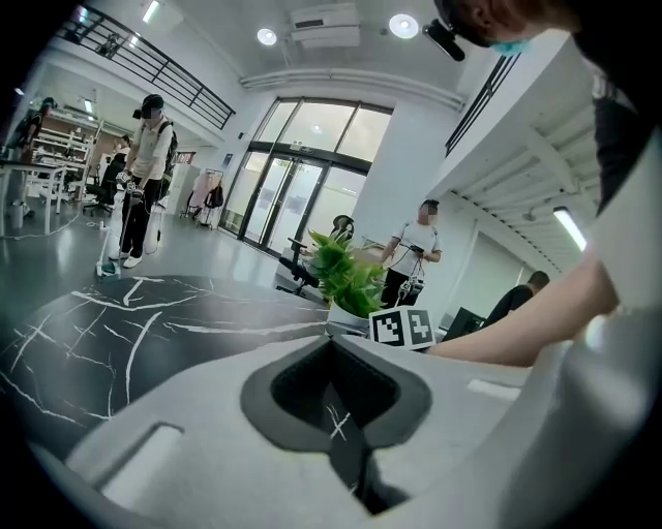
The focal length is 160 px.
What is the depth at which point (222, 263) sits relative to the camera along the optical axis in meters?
2.205

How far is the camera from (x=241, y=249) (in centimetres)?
319.1

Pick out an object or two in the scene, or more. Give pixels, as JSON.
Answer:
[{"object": "plant", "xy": [347, 274]}]

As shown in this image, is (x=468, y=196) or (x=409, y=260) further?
(x=468, y=196)

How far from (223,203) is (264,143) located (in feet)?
6.664

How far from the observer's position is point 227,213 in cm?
388.5

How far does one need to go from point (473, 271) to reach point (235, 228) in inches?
225.25

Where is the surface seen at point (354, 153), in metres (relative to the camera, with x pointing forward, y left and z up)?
(3.083, -0.511, 2.484)

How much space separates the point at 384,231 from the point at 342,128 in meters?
2.820

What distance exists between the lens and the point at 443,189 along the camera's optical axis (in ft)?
6.717

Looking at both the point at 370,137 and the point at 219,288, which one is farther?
the point at 370,137

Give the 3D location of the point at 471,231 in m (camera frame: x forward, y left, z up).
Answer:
(2.373, -2.664, 0.599)

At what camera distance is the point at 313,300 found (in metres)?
2.286

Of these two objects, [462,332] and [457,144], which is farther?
[462,332]

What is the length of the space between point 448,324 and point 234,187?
6322 millimetres

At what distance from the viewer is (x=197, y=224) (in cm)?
329.2

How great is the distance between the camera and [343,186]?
10.554 ft

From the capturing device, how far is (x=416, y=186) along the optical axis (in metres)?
2.536
